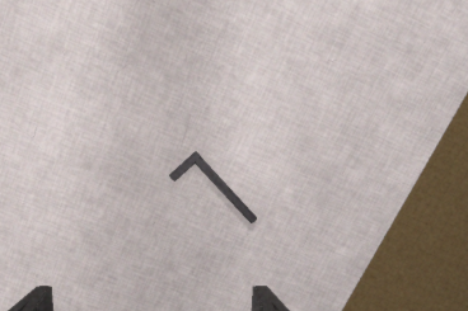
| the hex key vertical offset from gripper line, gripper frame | 0.7 centimetres up. |
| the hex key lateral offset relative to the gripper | 3.9 centimetres to the right. |
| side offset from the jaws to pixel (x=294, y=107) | 10.1 centimetres to the right. |
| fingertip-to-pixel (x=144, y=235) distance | 18.6 centimetres. |
